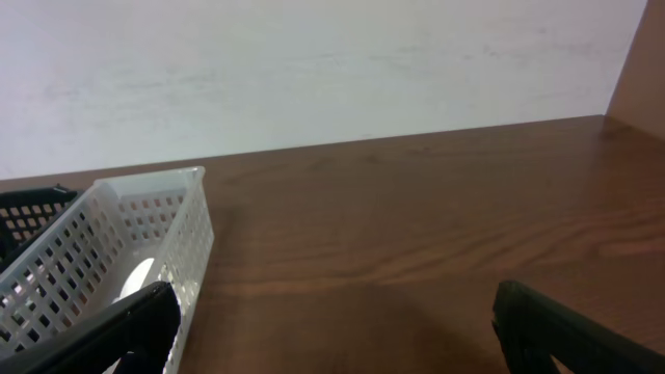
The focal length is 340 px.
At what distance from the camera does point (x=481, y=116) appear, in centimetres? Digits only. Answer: 62.1
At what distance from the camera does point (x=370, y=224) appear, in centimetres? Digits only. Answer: 40.6
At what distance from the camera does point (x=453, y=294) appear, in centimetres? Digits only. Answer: 30.5
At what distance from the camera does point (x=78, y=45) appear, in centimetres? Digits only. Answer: 50.2
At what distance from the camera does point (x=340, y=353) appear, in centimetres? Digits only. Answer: 26.5
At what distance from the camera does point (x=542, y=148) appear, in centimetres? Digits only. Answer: 53.9
